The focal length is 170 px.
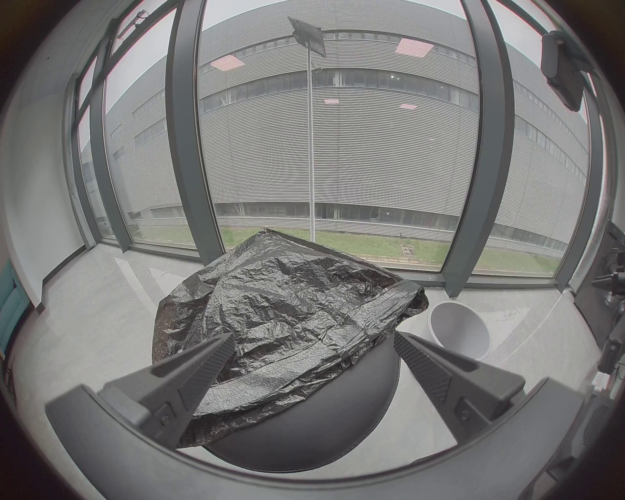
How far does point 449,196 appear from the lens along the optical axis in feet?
2.159

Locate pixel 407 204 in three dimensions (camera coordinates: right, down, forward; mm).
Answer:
(453, -227, 728)

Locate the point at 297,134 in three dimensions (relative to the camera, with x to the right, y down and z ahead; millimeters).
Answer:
(-70, -519, 650)

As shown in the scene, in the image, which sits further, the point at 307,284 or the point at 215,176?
the point at 215,176

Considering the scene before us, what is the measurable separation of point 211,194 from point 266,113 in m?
0.546

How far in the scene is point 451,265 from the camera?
76.6 centimetres

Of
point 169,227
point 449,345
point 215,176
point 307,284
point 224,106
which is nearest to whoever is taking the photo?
point 307,284

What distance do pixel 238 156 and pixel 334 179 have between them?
49.5cm

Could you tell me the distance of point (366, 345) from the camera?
0.157m

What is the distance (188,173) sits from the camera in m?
0.697

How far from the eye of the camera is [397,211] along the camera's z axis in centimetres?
75.6

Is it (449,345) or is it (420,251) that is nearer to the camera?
(449,345)

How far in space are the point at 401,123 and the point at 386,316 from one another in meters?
0.765

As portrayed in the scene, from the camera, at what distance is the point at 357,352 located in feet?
0.501

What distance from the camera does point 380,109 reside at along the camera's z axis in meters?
0.533

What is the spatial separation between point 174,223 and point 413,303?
1.466 m

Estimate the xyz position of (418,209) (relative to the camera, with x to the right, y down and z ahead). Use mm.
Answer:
(515, -208, 727)

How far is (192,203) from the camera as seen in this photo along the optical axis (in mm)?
761

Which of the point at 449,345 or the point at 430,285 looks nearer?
the point at 449,345

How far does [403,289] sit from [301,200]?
0.699 metres

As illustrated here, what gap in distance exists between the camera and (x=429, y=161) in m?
0.602

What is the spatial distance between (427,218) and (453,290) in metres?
0.415

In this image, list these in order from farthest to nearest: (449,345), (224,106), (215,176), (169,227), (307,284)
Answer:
1. (169,227)
2. (215,176)
3. (224,106)
4. (449,345)
5. (307,284)
